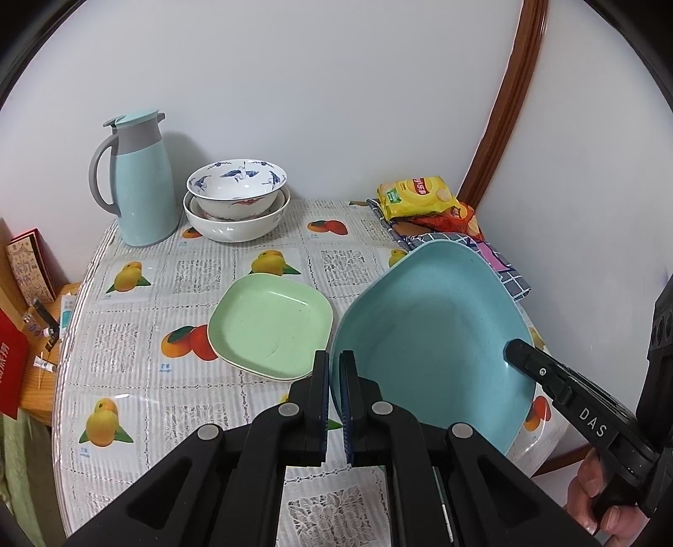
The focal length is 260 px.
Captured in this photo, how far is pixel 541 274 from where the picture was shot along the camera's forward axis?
528mm

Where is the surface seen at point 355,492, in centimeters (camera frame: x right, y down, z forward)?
(2.5, 21.1, 21.5)

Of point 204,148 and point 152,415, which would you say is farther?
point 204,148

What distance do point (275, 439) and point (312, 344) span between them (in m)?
0.26

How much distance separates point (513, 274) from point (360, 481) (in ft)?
1.75

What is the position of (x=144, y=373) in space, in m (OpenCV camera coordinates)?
(-0.230, 0.099, 0.246)

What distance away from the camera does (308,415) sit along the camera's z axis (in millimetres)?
75

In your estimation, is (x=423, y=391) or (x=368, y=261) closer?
(x=423, y=391)

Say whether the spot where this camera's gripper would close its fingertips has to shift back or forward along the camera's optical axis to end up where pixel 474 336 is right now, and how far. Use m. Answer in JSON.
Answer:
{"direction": "forward", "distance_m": 0.030}

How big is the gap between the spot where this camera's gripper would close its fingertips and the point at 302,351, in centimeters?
18.9

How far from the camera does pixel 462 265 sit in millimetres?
158

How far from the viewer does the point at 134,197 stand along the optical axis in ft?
1.02

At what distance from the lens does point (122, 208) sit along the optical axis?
12.28 inches

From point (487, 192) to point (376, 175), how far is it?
37.8 centimetres

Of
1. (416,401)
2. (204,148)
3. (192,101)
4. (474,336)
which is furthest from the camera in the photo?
(204,148)

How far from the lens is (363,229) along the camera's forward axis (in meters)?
0.54

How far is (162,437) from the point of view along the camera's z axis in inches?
8.08

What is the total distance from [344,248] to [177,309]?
30.3 centimetres

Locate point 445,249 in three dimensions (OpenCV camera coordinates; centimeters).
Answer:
(7.2, -2.8, 15.3)

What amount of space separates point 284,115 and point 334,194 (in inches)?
9.31

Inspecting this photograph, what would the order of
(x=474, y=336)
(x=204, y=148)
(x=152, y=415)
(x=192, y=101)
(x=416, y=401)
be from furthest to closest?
(x=204, y=148)
(x=192, y=101)
(x=152, y=415)
(x=474, y=336)
(x=416, y=401)

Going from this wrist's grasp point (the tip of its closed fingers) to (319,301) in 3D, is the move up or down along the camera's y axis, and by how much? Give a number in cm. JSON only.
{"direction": "up", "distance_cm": 2.4}

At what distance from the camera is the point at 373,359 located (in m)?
0.14

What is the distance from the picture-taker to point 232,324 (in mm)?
313

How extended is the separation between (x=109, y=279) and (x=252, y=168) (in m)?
0.34

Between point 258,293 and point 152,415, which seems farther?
point 258,293

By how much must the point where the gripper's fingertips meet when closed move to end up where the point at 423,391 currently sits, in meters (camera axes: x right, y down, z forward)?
(0.056, 0.025, 0.012)
